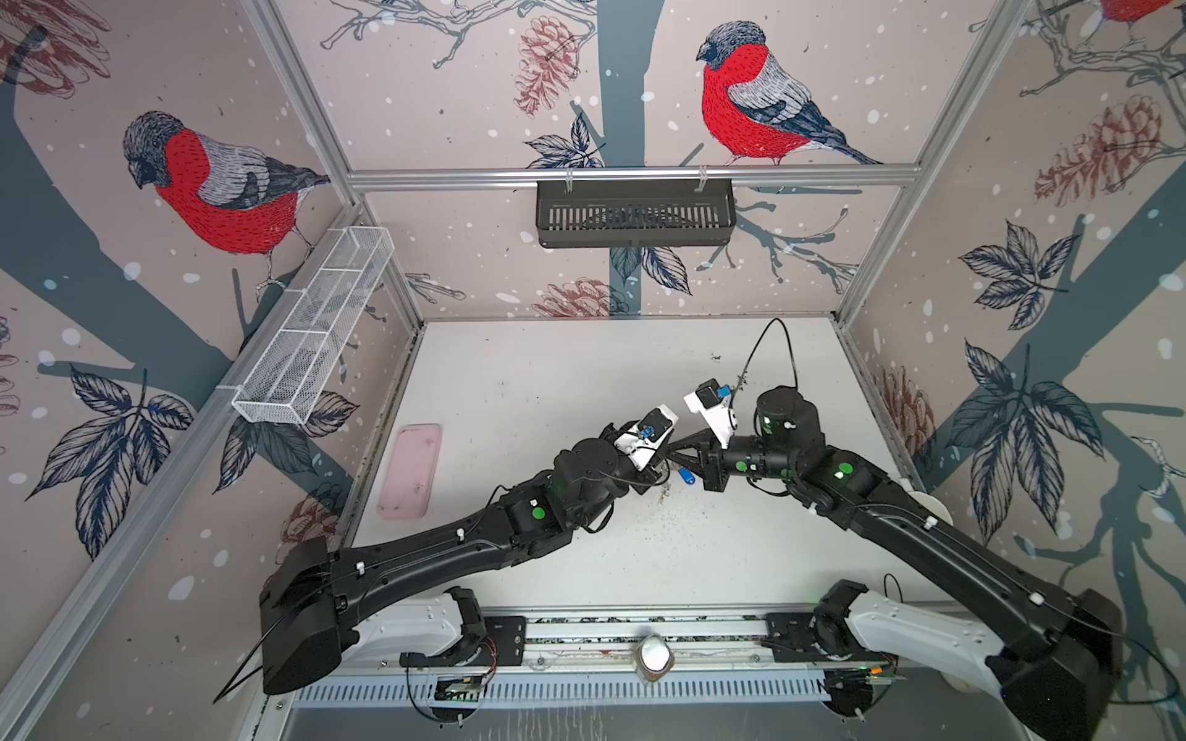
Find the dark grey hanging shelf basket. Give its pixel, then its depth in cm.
(570, 214), 97.3 cm
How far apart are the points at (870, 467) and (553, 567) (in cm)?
56.6
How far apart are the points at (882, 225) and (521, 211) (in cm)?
85.2
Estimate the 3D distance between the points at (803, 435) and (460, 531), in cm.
41.5
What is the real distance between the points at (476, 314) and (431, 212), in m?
0.33
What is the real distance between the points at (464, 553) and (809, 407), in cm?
43.4
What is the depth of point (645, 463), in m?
0.61
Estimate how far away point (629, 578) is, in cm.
82.8
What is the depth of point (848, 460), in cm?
54.9
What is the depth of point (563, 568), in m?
0.82
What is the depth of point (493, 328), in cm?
124.0
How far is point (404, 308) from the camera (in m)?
1.23
